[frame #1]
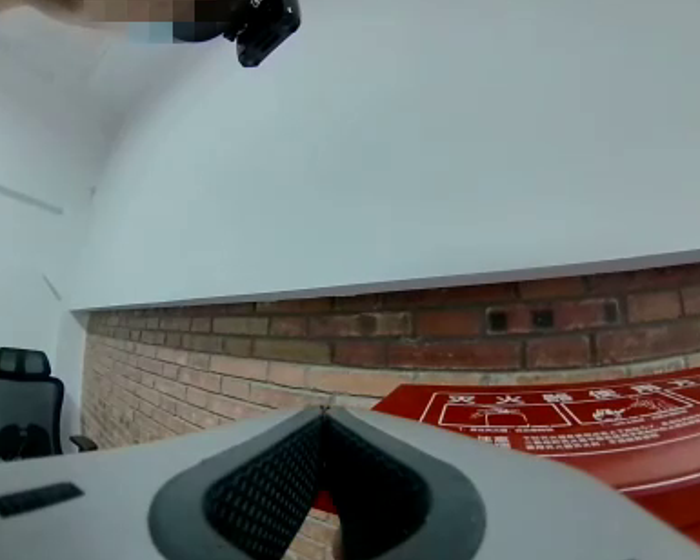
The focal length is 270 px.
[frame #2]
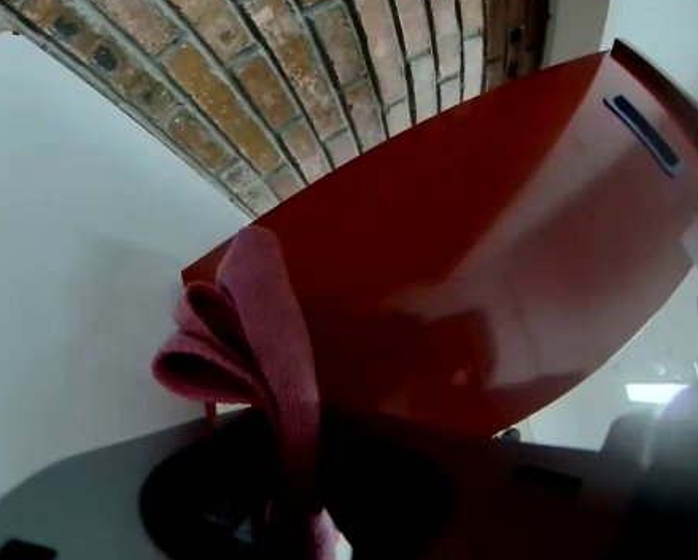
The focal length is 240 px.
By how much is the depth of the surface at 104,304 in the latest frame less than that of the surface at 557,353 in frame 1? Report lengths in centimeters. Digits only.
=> 28.1
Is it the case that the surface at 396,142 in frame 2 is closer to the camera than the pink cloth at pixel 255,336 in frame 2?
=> nope
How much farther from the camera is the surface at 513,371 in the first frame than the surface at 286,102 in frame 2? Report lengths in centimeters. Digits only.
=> 13.2
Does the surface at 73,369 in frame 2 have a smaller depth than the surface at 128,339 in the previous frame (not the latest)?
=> yep
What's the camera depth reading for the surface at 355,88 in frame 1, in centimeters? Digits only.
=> 48.9
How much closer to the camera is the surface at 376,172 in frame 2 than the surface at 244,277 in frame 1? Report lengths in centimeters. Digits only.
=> 38.6
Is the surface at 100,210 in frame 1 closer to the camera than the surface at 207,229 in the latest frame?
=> nope
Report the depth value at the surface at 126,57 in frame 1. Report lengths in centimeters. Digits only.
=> 122.7
